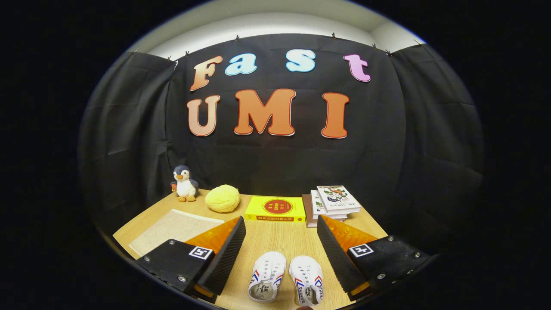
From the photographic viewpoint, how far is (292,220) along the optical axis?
568mm

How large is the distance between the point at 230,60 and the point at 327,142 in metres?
1.00

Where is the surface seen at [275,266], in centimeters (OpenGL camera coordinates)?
(-1.3, -33.5, -28.2)

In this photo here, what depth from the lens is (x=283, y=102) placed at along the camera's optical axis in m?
0.80

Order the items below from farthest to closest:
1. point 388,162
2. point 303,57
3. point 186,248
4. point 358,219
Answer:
point 388,162, point 303,57, point 358,219, point 186,248

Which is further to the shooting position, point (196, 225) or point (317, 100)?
point (317, 100)

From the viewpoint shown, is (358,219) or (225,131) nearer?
(358,219)

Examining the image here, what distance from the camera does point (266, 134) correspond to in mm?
852

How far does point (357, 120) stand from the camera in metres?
0.79

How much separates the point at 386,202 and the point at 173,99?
6.765 ft

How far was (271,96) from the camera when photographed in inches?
31.40

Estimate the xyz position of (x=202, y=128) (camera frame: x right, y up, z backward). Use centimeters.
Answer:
(-54.9, 26.6, -87.8)

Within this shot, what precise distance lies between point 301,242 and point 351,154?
67.2 centimetres

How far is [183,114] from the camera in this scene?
871 mm

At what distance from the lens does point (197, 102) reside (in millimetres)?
842

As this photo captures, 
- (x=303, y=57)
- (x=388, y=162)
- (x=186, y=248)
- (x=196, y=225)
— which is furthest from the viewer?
(x=388, y=162)

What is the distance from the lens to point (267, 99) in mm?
803

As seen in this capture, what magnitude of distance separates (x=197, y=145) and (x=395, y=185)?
1.58 metres

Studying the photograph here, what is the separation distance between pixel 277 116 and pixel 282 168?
14.67 inches

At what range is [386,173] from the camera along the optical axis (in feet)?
2.72

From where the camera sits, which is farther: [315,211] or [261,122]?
[261,122]

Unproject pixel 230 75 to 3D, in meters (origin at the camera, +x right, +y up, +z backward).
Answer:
(-0.351, 0.695, -0.782)

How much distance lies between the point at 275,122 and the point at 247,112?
0.19 meters
